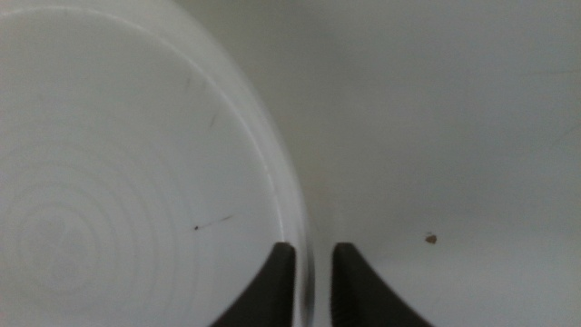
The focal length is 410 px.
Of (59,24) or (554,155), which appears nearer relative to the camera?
(554,155)

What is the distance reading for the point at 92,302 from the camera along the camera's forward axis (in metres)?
0.142

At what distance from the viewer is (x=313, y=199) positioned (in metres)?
0.127

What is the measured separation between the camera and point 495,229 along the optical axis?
0.385 feet

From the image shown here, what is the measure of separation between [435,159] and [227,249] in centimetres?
7.0

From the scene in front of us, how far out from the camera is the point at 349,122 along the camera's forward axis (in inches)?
4.78

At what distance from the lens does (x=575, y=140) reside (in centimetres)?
11.2

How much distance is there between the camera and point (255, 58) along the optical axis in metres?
0.125

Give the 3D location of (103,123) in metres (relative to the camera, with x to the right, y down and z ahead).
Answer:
(-0.060, -0.014, 0.137)

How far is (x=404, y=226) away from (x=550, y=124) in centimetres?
4.8

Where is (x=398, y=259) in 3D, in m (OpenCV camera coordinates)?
(0.034, 0.028, 0.122)

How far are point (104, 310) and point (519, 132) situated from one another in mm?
142

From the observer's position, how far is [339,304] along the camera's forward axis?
0.102 metres

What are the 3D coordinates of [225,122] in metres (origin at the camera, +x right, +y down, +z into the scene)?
(-0.019, -0.014, 0.130)

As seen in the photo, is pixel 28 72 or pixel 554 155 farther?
pixel 28 72

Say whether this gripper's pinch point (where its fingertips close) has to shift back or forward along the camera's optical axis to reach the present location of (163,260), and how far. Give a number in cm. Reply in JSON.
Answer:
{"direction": "forward", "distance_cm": 1.8}

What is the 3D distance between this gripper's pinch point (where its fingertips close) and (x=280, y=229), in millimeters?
19

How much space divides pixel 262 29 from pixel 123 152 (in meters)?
0.061

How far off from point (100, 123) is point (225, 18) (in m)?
0.054

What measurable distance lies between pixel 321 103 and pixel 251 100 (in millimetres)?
22

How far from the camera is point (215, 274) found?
0.134 m

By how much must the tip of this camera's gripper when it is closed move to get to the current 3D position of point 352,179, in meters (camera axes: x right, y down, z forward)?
(0.013, -0.028, 0.004)

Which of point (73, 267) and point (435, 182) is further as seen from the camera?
point (73, 267)

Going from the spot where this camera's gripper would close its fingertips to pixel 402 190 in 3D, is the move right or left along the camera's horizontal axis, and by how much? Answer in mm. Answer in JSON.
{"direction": "right", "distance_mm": 27}

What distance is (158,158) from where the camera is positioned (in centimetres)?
13.5
